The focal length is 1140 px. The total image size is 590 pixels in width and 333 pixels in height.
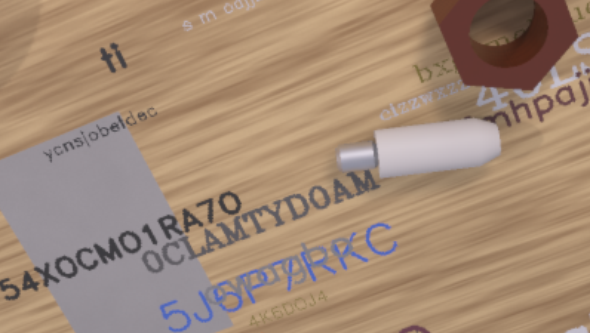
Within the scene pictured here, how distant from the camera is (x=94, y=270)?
41.4 centimetres

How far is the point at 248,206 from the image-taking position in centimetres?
40.3

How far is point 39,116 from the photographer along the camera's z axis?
0.386m

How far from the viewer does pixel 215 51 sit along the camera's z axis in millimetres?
377

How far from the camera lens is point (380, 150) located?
1.241 ft

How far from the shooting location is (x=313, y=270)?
416 millimetres

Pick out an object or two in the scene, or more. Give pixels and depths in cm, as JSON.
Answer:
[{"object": "plug", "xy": [423, 148], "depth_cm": 37.8}, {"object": "nut", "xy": [521, 52], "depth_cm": 36.8}]

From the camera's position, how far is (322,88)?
384 millimetres
